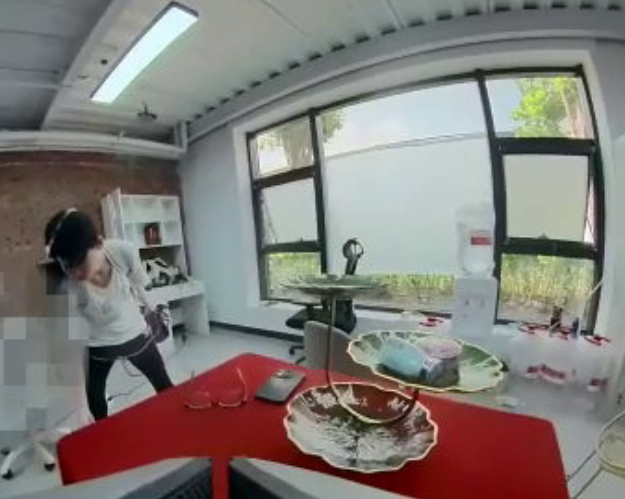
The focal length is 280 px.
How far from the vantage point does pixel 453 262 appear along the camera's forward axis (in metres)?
2.74

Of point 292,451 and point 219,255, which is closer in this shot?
point 292,451

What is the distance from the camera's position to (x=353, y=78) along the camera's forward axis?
106.91 inches

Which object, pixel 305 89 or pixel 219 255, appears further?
pixel 219 255

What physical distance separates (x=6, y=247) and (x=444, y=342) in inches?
139.94

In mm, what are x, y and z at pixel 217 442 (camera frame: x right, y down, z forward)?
(-151, 337, 396)

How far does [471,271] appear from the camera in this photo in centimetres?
207.5

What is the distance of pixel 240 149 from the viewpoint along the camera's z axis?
3.56m

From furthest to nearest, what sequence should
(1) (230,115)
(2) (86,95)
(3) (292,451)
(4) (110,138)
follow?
(1) (230,115), (4) (110,138), (2) (86,95), (3) (292,451)

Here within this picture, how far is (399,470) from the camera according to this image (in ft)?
1.17

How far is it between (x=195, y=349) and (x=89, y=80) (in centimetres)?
305.2

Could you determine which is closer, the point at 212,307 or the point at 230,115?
the point at 230,115

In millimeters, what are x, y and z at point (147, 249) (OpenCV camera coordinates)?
(-2109, -82, 3264)

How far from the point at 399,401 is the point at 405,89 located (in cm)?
304.3

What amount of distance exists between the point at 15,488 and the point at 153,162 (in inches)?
157.40

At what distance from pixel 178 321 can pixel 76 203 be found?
6.729ft

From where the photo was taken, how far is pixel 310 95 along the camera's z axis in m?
2.94

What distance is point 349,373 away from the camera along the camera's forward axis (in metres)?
1.10

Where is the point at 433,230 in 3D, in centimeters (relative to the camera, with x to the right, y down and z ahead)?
(116.0, -20.2, 281.4)

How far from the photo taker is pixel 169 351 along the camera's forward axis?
8.934ft

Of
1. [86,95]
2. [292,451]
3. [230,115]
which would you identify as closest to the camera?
[292,451]

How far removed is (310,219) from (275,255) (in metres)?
0.68

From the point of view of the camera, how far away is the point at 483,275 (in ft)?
6.68
